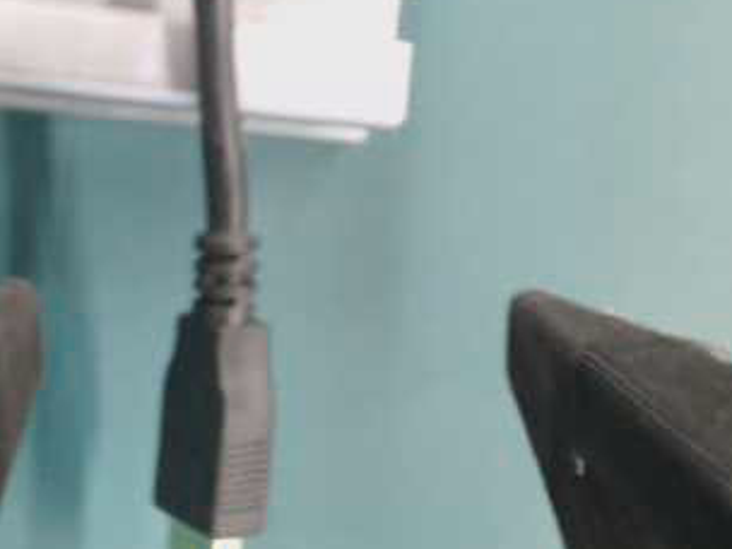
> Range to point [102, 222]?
About 22.2 cm.
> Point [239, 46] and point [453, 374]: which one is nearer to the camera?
Point [239, 46] is closer.
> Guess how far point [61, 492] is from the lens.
22.1 cm.
